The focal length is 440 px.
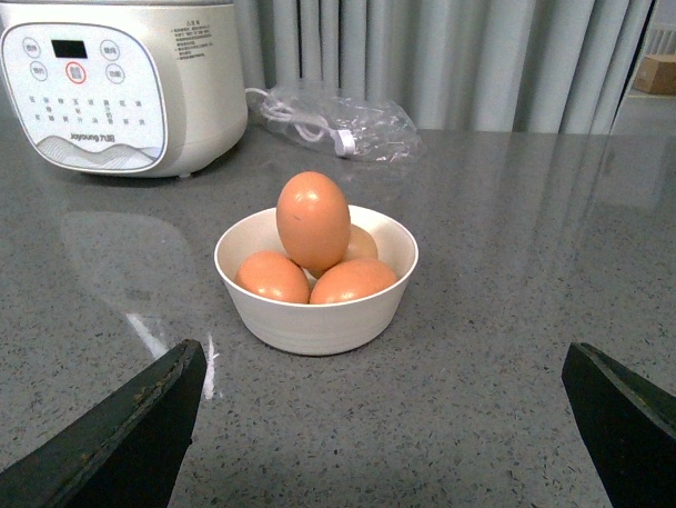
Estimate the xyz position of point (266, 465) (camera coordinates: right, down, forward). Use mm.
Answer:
(-31, 93, 193)

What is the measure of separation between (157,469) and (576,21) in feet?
2.318

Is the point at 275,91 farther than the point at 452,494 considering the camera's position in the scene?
Yes

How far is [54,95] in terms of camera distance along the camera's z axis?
1.318 feet

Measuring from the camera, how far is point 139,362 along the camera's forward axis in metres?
0.245

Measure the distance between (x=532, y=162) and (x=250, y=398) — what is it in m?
0.464

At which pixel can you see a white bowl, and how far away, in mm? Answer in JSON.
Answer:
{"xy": [306, 320], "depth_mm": 221}

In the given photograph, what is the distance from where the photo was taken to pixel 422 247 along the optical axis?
35.9 centimetres

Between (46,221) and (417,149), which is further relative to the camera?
(417,149)

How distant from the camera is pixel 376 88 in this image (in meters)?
0.647

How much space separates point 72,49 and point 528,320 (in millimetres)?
425

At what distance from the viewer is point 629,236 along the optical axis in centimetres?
37.7

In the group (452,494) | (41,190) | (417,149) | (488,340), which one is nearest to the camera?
(452,494)

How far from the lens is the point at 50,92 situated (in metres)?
0.401

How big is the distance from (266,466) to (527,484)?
113mm

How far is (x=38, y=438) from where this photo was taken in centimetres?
20.4

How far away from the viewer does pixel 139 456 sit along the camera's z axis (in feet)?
0.251

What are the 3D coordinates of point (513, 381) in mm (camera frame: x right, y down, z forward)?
(94, 68, 235)
